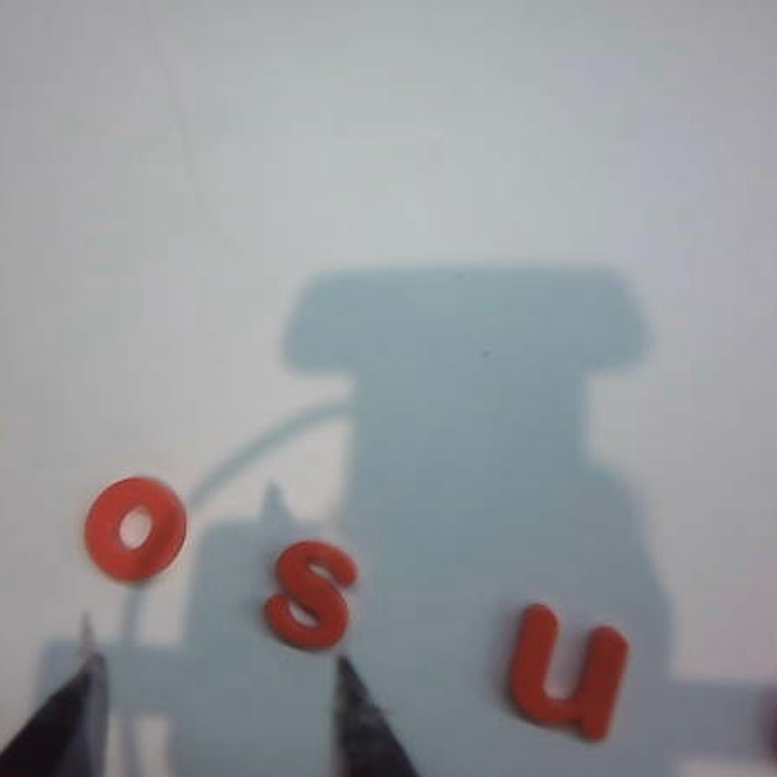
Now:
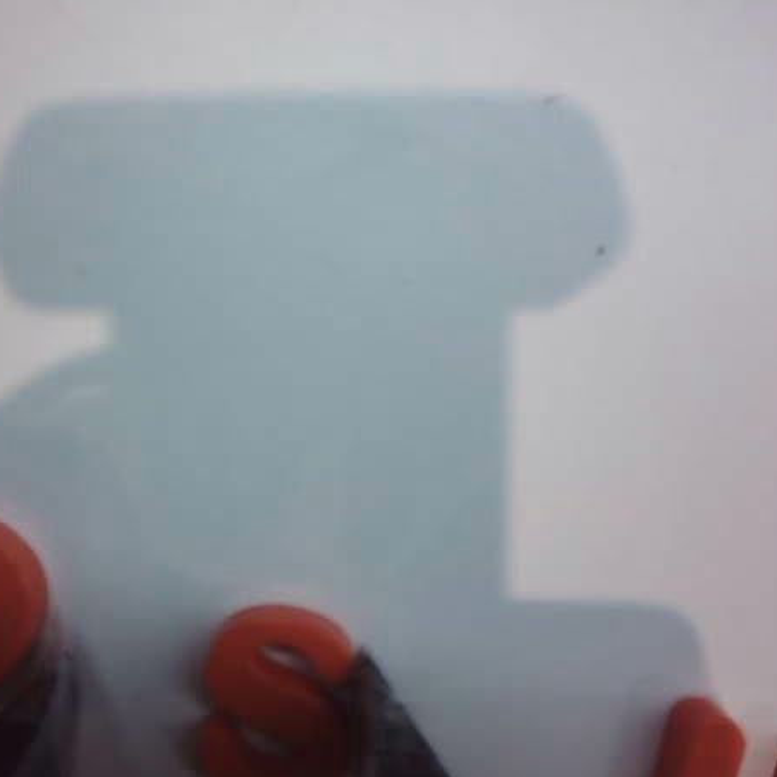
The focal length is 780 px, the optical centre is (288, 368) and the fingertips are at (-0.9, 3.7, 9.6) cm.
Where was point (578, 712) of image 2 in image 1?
[474, 607]
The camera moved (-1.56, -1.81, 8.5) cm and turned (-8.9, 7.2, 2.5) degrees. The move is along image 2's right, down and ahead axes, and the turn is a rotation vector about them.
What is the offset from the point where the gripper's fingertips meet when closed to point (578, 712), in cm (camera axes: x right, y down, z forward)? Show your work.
In image 1: (474, 607)
Lens distortion: small
With the camera's turn undone = (474, 607) rotated by (8.9, -7.2, -2.5) degrees = (375, 470)
Parallax in y = 470 - 712 = -242 px
Pixels from centre = 470 - 368 = 102 px
Depth = (focal length × move down - pixels from centre × move ahead) / parallax = (780 × (-1.81) - 102 × 8.5) / (-242) = (-1411.8 - 867) / (-242) = -2278.8 / (-242) = 9.4 cm
Right of the camera = (x - centre x) × depth / focal length = (578 - 288) × 9.4 / 780 = 3.5 cm
Down from the camera = (y - centre y) × depth / focal length = (712 - 368) × 9.4 / 780 = 4.1 cm
Offset = (right, down, depth) - fingertips = (3.5, 4.1, 9.4) - (-0.9, 3.7, 9.6) = (4.4, 0.4, -0.2) cm
Is that point where the fingertips would close? maybe
